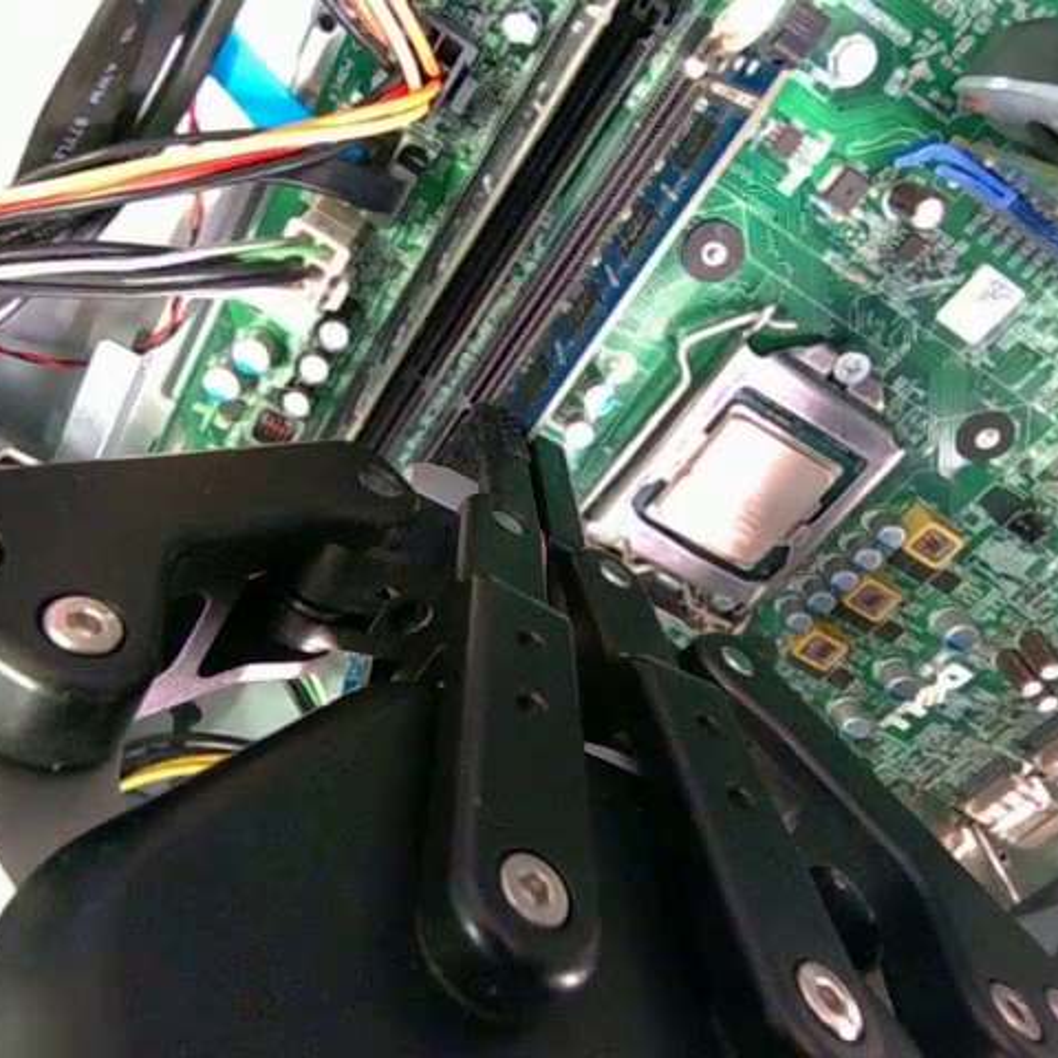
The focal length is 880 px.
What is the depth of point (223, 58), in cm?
12.4
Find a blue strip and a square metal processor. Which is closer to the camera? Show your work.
Blue strip: pixel (270, 104), depth: about 12.7 cm
Square metal processor: pixel (754, 483), depth: about 19.2 cm
Comparison: 12.7 < 19.2
Closer to the camera: blue strip
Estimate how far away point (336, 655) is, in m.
0.111
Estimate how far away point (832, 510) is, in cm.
19.4
